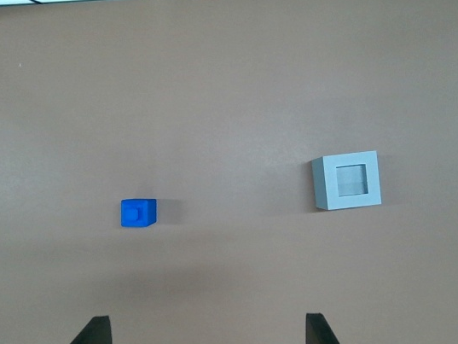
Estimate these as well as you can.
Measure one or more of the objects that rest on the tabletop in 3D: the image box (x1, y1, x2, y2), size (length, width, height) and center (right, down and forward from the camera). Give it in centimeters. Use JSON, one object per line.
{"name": "blue cube", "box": [121, 199, 157, 228], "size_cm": [4.7, 4.5, 7.3], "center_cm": [-15.7, 7.2, 58.7]}
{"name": "light blue square block", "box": [312, 151, 381, 210], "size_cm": [10.0, 8.9, 8.2], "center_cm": [20.1, 1.6, 58.2]}

